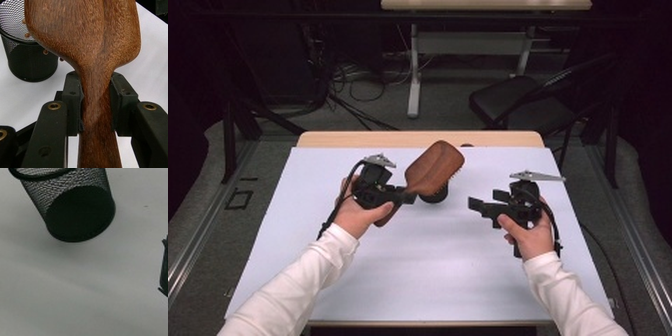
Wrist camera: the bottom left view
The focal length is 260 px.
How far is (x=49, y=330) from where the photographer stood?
0.773ft

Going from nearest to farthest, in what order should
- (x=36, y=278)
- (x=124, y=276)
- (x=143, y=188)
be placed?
(x=124, y=276) → (x=36, y=278) → (x=143, y=188)

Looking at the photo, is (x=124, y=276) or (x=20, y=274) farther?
(x=20, y=274)

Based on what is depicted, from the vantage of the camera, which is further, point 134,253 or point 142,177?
point 142,177

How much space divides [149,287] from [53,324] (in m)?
0.09

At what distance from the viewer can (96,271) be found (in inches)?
10.14

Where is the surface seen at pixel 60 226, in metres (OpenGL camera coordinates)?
(-0.024, 0.026, -0.265)

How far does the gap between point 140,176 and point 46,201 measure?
0.439ft

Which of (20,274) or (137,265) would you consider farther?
(20,274)

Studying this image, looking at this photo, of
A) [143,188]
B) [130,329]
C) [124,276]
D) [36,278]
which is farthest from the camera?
[143,188]

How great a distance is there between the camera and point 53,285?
10.23 inches

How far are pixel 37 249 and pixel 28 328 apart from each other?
0.295ft

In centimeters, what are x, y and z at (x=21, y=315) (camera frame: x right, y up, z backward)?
(-6.1, -6.2, -25.0)

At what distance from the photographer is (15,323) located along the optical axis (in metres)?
0.25

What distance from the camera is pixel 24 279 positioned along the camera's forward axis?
27.2cm

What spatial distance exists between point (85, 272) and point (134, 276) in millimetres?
46

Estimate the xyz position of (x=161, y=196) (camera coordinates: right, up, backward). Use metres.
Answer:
(0.082, 0.059, -0.288)

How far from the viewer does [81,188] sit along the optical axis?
0.741 feet

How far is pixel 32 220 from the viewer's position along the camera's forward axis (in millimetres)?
318

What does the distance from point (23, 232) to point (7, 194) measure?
0.09 meters

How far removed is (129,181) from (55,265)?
0.445 feet

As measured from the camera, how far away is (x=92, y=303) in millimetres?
240

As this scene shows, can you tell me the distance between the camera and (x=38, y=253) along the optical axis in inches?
11.31
